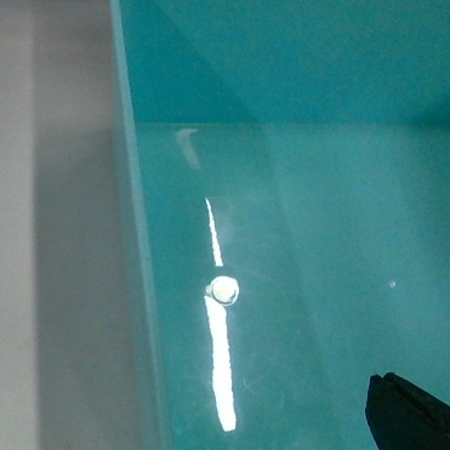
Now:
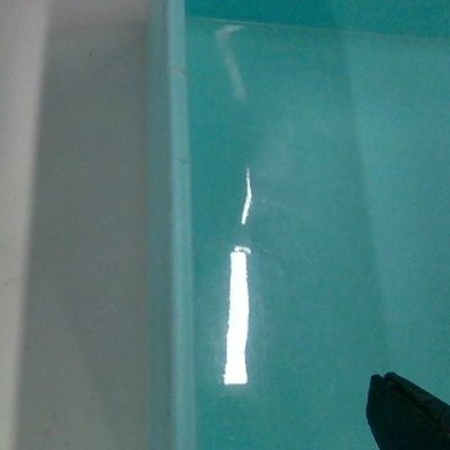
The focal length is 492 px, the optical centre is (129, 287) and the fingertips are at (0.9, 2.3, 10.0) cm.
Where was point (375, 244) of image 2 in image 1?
[303, 286]
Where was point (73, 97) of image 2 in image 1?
[59, 194]
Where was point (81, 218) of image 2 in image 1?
[76, 289]
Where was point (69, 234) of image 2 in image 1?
[67, 302]
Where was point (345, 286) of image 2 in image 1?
[283, 323]
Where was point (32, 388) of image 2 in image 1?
[52, 429]
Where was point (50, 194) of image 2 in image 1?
[49, 272]
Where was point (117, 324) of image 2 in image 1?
[112, 370]
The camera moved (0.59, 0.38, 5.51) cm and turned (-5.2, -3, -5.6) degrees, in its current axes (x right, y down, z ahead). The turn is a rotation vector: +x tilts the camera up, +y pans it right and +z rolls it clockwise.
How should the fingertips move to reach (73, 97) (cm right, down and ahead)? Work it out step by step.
In image 1: (59, 194)
Lens distortion: small
Without the rotation = (59, 194) rotated by (5.2, 3, 5.6) degrees = (96, 142)
Shift in y = 142 - 97 = 45 px
Pixels from centre = 142 - 287 = -145 px
Depth = (focal length × move down - pixels from centre × move ahead) / shift = (492 × 0.38 - (-145) × 5.51) / 45 = (186.96 - (-798.95)) / 45 = 985.91 / 45 = 21.9 cm
Right of the camera = (x - centre x) × depth / focal length = (73 - 129) × 21.9 / 492 = -2.5 cm
Down from the camera = (y - centre y) × depth / focal length = (97 - 287) × 21.9 / 492 = -8.5 cm
Offset = (right, down, depth) - fingertips = (-2.5, -8.5, 21.9) - (0.9, 2.3, 10.0) = (-3.4, -10.8, 11.9) cm
Would the fingertips close on that exact spot? no
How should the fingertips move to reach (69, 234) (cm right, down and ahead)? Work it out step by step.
In image 1: (67, 302)
Lens distortion: small
Without the rotation = (67, 302) rotated by (5.2, 3, 5.6) degrees = (94, 253)
Shift in x = 94 - 69 = 25 px
Pixels from centre = 94 - 129 = -35 px
Depth = (focal length × move right - pixels from centre × move ahead) / shift = (492 × 0.59 - (-35) × 5.51) / 25 = (290.28 - (-192.85)) / 25 = 483.13 / 25 = 19.3 cm
Right of the camera = (x - centre x) × depth / focal length = (69 - 129) × 19.3 / 492 = -2.4 cm
Down from the camera = (y - centre y) × depth / focal length = (234 - 287) × 19.3 / 492 = -2.1 cm
Offset = (right, down, depth) - fingertips = (-2.4, -2.1, 19.3) - (0.9, 2.3, 10.0) = (-3.3, -4.4, 9.3) cm
Would the fingertips close on that exact spot? no
